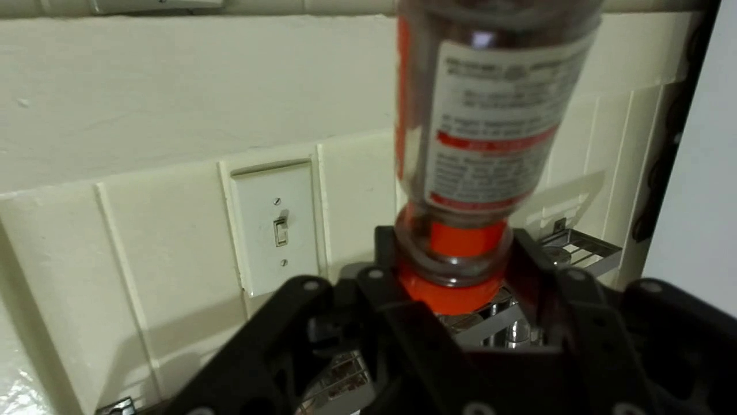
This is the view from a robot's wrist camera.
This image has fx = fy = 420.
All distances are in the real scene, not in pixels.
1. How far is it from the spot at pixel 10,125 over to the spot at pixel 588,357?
296 millimetres
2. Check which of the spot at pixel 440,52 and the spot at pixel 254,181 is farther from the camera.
the spot at pixel 254,181
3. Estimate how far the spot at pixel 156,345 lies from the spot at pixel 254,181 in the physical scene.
152 millimetres
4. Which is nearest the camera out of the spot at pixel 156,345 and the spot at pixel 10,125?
the spot at pixel 10,125
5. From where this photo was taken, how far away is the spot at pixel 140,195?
290 millimetres
